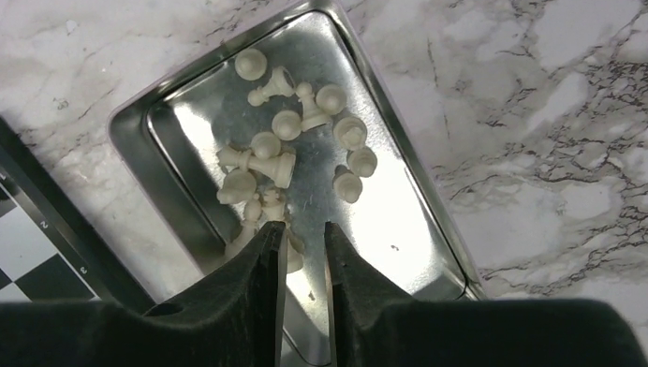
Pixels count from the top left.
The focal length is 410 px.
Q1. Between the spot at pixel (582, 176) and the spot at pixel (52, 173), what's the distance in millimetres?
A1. 305

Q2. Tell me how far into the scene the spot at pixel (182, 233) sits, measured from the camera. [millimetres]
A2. 192

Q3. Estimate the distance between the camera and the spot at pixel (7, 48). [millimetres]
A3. 206

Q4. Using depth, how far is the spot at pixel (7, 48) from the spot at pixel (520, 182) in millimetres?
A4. 290

